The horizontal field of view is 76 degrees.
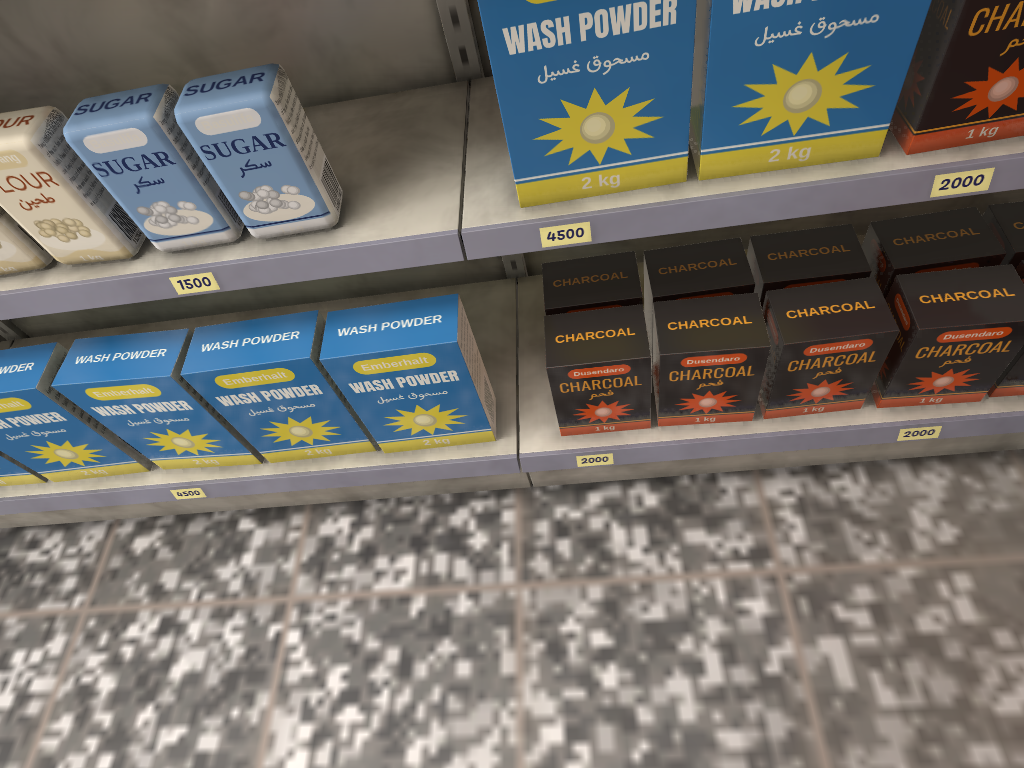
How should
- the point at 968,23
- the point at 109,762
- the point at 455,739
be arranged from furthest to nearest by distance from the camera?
the point at 109,762
the point at 455,739
the point at 968,23

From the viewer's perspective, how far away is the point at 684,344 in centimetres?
92.1

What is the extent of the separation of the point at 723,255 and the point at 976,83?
15.11 inches

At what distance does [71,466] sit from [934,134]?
4.637 feet

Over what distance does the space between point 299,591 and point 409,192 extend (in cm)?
77.4

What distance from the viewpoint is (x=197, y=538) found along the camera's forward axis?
1310mm

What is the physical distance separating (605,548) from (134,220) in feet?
2.876

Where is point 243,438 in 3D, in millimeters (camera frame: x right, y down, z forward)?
(-462, 94, 1121)

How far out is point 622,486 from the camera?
1.215m

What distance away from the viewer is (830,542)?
109.4 centimetres

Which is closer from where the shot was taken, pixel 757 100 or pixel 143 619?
pixel 757 100

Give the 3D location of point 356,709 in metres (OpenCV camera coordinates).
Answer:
(-0.256, 0.537, 1.074)

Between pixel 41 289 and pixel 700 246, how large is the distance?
3.082ft

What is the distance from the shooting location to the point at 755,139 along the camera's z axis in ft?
2.369

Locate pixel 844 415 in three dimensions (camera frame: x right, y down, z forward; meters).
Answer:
(0.528, 0.050, 1.035)

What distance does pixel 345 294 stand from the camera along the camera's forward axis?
1.392m

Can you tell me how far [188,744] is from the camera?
1.089 m

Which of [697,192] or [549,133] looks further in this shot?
[697,192]

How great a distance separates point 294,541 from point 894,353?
109.0 cm

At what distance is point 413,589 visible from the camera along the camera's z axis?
3.848 ft

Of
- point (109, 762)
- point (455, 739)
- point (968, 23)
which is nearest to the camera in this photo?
point (968, 23)

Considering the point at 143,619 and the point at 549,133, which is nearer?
the point at 549,133

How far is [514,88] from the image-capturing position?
26.30 inches
